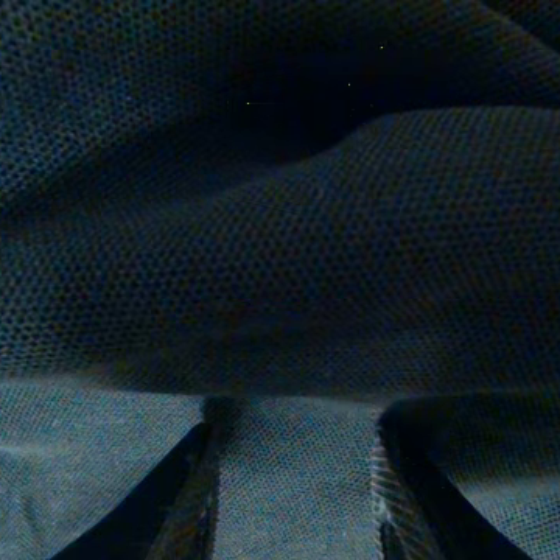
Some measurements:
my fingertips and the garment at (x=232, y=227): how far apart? Roughly 50 mm.
